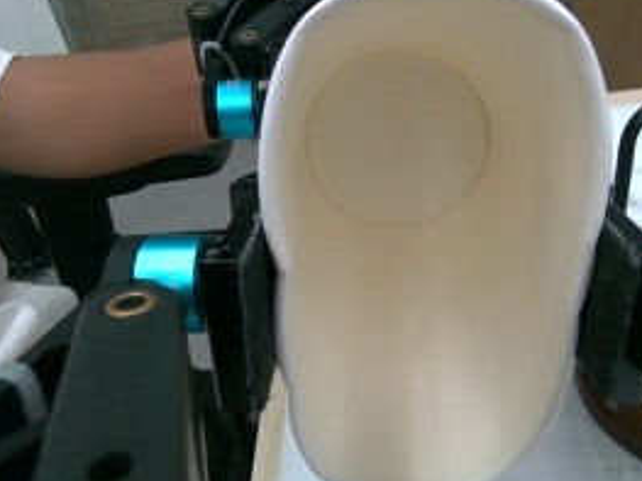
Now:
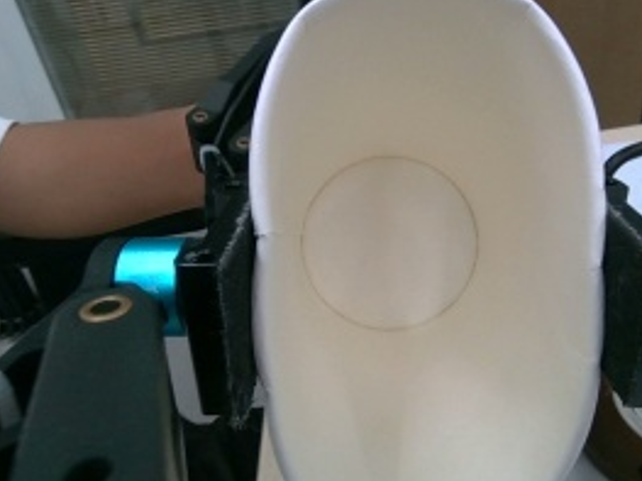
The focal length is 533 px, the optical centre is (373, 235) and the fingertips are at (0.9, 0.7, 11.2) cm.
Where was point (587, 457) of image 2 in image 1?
[594, 418]
